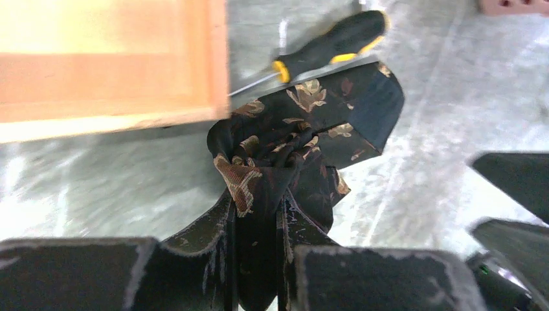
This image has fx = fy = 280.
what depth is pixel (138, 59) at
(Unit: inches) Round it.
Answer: 5 inches
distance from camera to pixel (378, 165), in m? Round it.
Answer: 0.26 meters
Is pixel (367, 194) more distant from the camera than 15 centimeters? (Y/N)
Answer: Y
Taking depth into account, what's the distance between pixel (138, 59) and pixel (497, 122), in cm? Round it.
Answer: 42 centimeters
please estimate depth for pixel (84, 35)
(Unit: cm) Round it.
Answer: 12 centimeters
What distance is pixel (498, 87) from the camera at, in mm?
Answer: 336 millimeters
